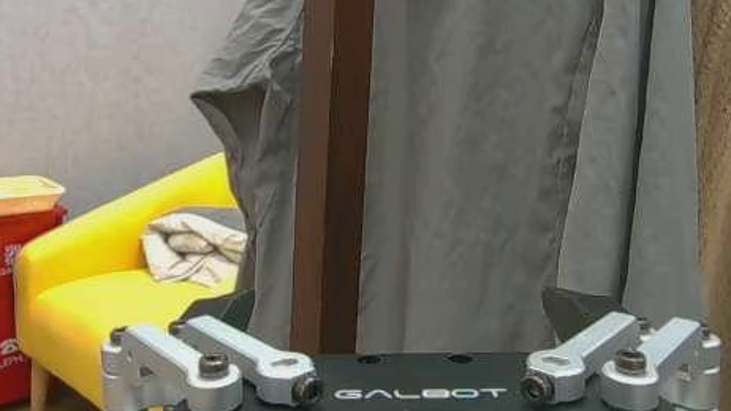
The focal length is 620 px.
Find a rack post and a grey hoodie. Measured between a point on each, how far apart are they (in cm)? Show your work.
Rack post: at (340, 56), depth ≈ 43.5 cm
Grey hoodie: at (524, 87), depth ≈ 43.4 cm
Gap in the image plane ≈ 13.0 cm
Depth gap = 43.5 - 43.4 = 0.1 cm
Total distance = √(gap in the image plane² + depth gap²) = √(13.0² + 0.1²) = 13.0 cm
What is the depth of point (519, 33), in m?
0.433
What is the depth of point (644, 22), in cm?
36.1
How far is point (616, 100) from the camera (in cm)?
36.1
